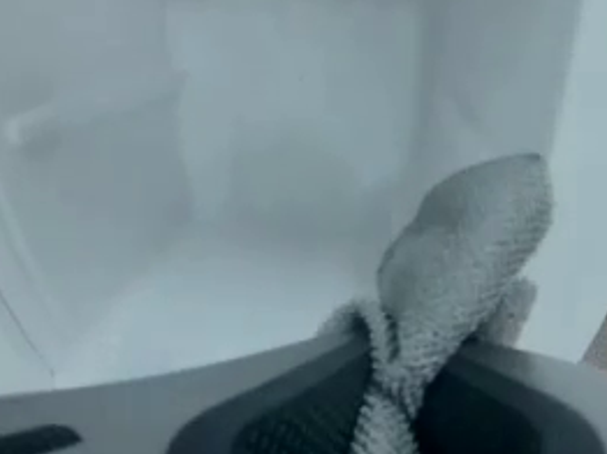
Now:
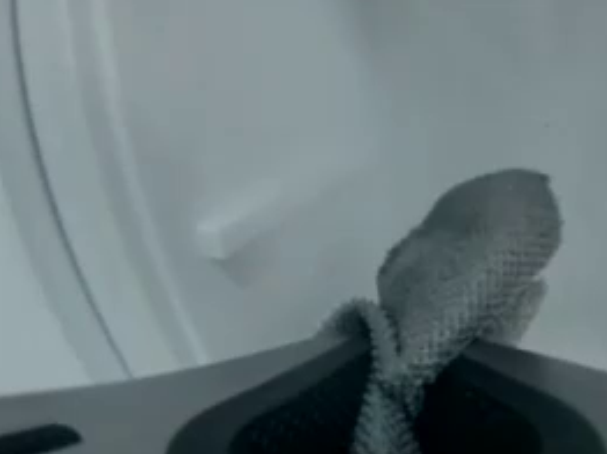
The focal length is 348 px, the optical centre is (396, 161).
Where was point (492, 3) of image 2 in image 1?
out of view
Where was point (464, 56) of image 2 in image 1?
[247, 21]
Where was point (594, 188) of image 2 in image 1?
[341, 136]
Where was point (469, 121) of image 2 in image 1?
[247, 72]
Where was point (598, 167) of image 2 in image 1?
[345, 121]
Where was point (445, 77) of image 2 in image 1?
[232, 36]
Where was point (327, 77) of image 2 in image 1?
[143, 27]
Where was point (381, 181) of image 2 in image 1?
[180, 113]
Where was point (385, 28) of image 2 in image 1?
out of view
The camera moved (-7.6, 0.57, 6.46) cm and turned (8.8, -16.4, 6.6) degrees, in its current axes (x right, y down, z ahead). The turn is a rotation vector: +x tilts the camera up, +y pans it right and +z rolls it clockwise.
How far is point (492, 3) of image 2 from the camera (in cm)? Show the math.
In image 1: out of view, so can't triangulate
Depth: about 16.8 cm
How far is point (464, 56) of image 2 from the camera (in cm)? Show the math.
In image 1: (247, 21)
Lens distortion: too large to triangulate
Depth: about 17.7 cm
